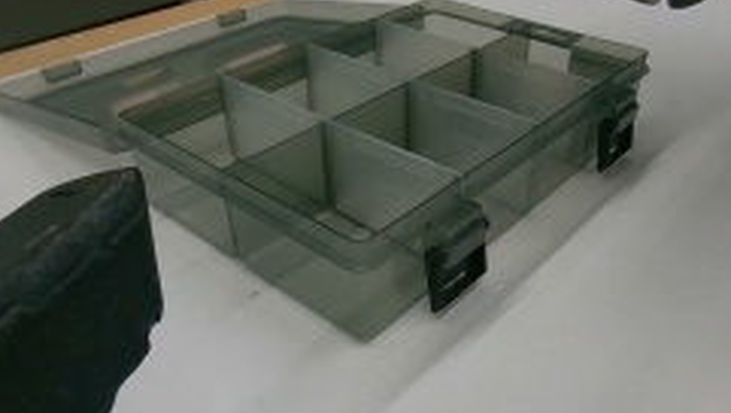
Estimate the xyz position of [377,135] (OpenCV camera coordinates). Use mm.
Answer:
(6, -29, 273)

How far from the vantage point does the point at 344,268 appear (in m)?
0.188

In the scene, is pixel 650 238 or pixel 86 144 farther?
pixel 86 144

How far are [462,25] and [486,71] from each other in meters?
0.061

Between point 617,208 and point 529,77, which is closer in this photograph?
point 617,208

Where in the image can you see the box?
[386,144]

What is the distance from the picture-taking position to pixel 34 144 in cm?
32.9

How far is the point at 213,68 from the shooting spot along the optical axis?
1.284ft

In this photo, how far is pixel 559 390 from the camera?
7.43 inches

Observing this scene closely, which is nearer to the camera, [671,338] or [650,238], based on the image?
[671,338]

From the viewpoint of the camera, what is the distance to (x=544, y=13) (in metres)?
0.483

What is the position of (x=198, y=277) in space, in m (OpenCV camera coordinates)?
(-0.059, 0.026, 0.241)

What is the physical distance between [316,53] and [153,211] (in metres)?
0.101

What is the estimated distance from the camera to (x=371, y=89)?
0.292 meters

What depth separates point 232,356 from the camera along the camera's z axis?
20.7cm

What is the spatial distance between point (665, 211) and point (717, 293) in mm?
52

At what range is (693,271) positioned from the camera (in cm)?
23.1

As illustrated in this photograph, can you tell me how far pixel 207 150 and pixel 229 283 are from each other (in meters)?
0.077
